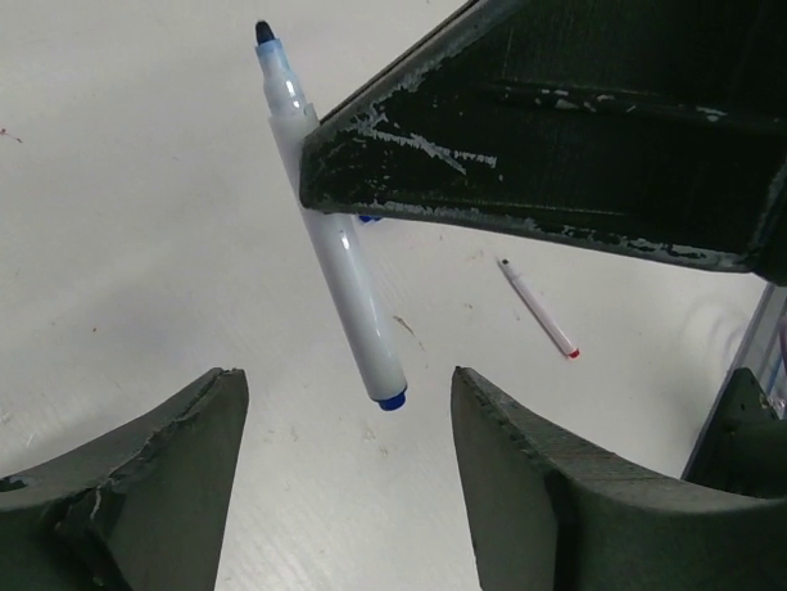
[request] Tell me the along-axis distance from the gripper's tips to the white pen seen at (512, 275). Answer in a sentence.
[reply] It's 180 millimeters.
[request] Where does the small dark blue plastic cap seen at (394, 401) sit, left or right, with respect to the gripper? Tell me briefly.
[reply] Easy: right.
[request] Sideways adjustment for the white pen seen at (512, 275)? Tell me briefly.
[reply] Should be 110 millimeters to the right.
